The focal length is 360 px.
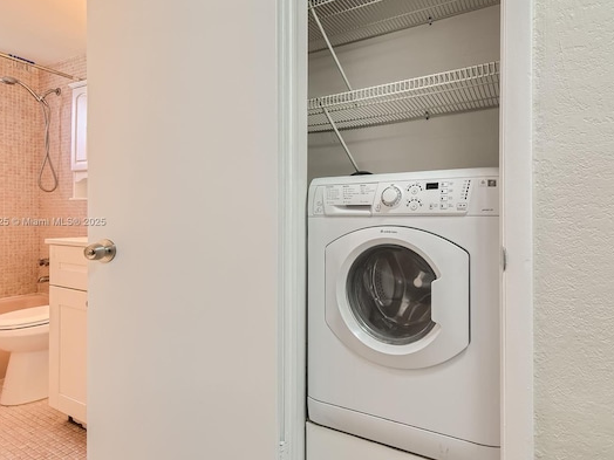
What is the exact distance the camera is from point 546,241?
2.22ft

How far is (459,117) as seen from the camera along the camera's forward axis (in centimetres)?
151

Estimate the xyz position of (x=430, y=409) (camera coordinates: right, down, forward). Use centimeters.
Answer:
(34, 49, 98)

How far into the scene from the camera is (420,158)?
5.30 ft

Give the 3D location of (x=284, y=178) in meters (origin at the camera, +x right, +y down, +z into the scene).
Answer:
(-0.06, -0.14, 0.96)

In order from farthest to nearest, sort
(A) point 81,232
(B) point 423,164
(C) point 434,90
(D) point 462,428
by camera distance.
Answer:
(A) point 81,232
(B) point 423,164
(C) point 434,90
(D) point 462,428

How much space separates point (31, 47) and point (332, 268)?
310 cm

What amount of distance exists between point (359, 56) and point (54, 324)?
203 centimetres

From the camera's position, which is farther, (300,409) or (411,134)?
(411,134)

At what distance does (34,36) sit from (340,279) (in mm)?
2932

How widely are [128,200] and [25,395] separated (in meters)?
1.86

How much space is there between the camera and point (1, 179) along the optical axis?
9.64ft

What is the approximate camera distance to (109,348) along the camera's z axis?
1.17 metres

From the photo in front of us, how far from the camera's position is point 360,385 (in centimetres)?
110

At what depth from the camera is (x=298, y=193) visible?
1043 mm

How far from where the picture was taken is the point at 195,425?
1049mm

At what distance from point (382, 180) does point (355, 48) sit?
1017mm

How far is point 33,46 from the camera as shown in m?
2.78

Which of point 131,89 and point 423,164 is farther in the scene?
point 423,164

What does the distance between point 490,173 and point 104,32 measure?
123 cm

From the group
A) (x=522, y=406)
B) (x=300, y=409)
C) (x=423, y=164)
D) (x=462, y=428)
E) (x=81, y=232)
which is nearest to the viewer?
(x=522, y=406)

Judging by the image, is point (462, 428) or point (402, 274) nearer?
point (462, 428)

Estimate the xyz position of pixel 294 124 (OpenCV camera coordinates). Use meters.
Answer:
(-0.03, -0.29, 0.99)
